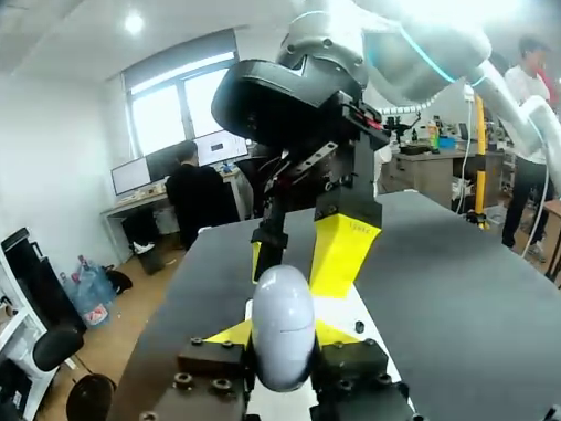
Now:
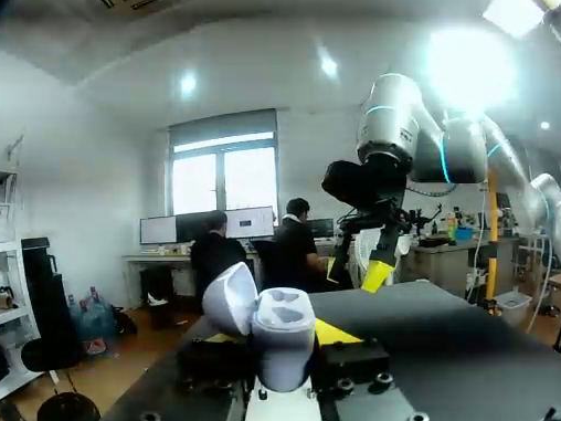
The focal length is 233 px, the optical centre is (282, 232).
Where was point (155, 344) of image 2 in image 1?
[151, 289]
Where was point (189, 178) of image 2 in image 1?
[152, 115]
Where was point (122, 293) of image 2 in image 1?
[109, 250]
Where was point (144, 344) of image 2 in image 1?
[141, 293]
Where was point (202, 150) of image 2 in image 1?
[161, 85]
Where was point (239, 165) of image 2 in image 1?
[201, 91]
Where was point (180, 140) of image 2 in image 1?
[136, 80]
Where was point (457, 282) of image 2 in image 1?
[442, 190]
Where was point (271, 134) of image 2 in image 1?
[231, 54]
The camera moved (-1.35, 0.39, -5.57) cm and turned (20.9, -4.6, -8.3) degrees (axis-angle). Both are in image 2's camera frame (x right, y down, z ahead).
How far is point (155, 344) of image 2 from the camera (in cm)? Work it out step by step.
Same point in image 1: (151, 289)
Lens distortion: too large to triangulate
Estimated depth ~ 164.5 cm
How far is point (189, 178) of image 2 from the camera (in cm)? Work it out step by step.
Same point in image 1: (152, 115)
Lens distortion: too large to triangulate
Estimated depth ~ 309.5 cm
